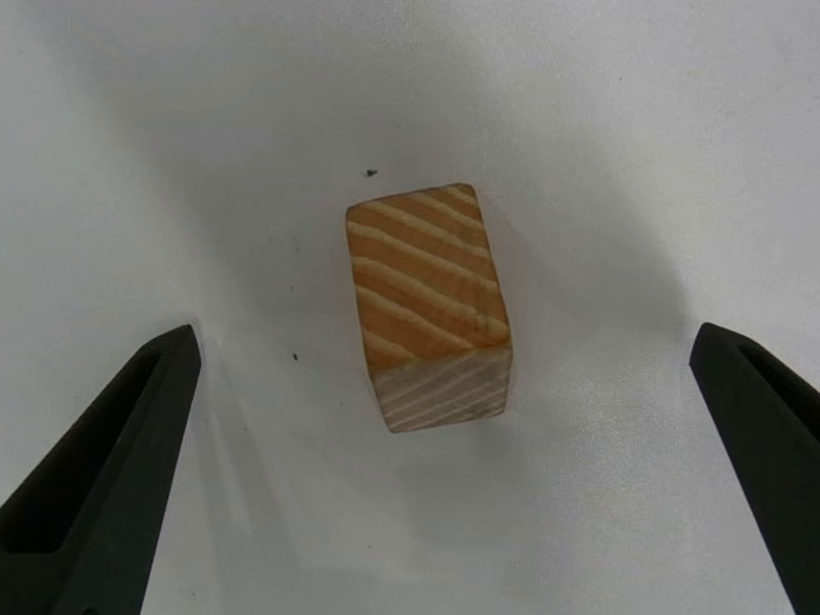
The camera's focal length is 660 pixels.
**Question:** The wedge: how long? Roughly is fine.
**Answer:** 0.05 m

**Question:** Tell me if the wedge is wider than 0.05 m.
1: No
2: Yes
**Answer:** 1

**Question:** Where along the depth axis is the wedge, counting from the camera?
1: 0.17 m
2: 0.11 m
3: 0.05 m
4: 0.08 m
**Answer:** 2

